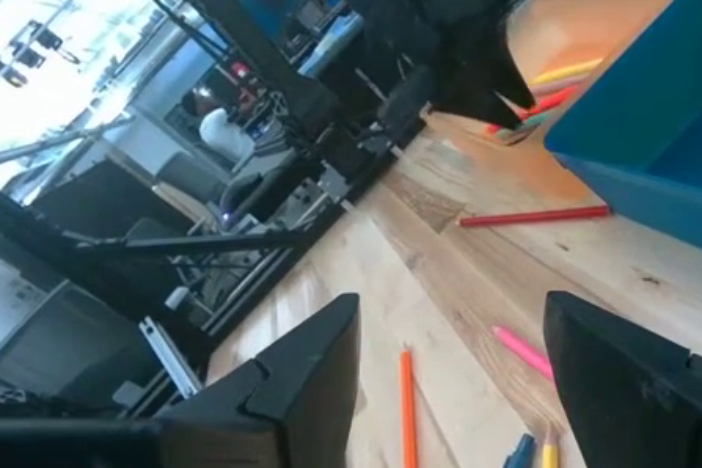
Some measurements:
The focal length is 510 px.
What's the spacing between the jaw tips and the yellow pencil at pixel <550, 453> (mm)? 177 millimeters
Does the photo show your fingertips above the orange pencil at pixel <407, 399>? yes
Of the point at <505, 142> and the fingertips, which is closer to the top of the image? the point at <505, 142>
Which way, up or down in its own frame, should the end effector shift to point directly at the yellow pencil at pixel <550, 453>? down
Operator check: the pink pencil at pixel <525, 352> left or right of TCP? right
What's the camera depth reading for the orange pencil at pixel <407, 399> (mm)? 355 millimeters
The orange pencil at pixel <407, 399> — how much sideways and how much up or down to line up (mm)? 9 millimeters left, 184 millimeters down
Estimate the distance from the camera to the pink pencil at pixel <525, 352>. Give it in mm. 305 millimeters
